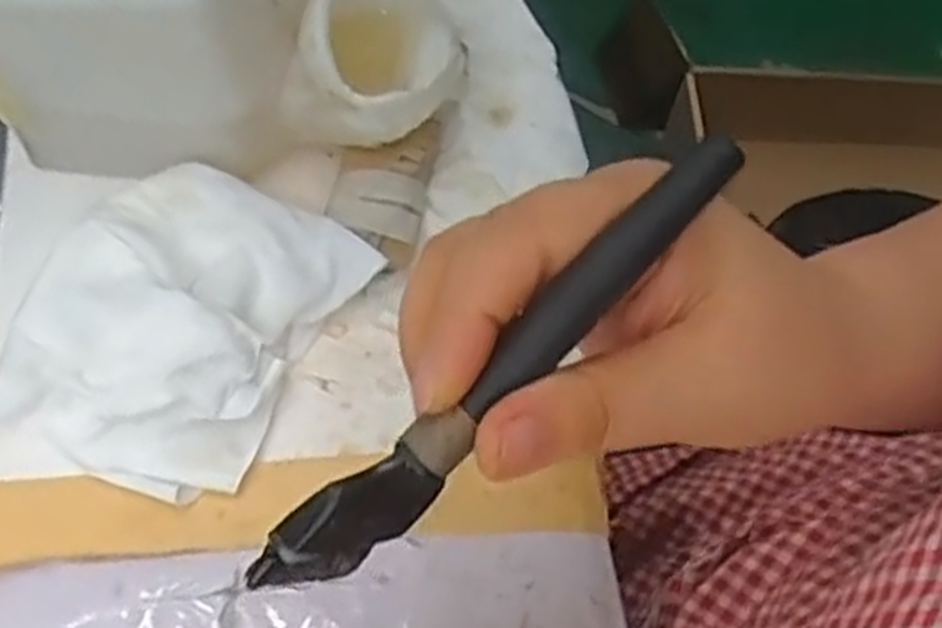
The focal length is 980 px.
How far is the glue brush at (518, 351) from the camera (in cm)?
21.6
